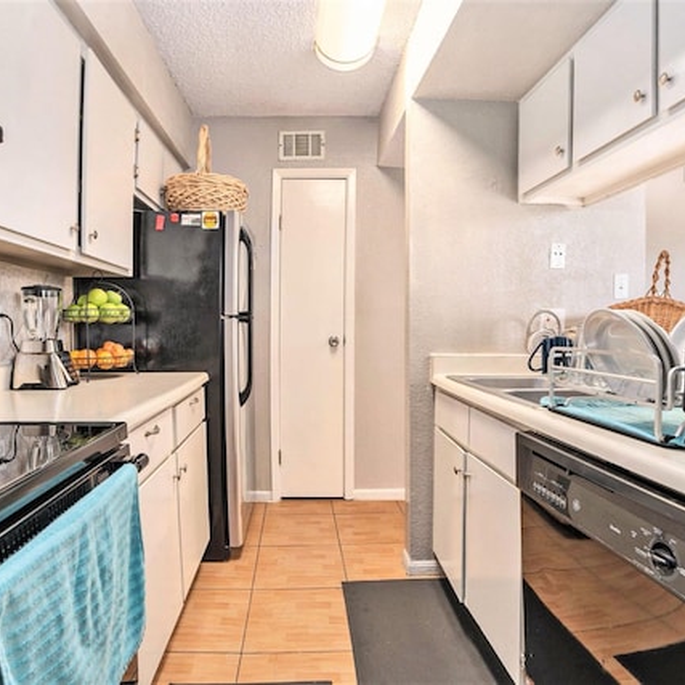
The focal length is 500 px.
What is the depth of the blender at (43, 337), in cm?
169.4
